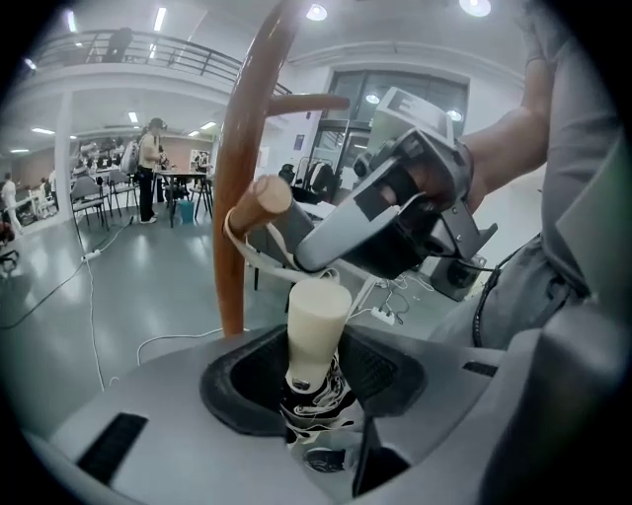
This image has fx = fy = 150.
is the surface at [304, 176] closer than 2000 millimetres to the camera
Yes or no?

no

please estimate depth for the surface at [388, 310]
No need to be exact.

141 centimetres

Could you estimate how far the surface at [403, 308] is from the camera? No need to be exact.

150 centimetres

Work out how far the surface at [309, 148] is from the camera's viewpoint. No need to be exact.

361 centimetres

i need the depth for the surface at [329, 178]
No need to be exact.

328 centimetres

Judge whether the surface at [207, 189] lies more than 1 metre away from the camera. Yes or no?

yes

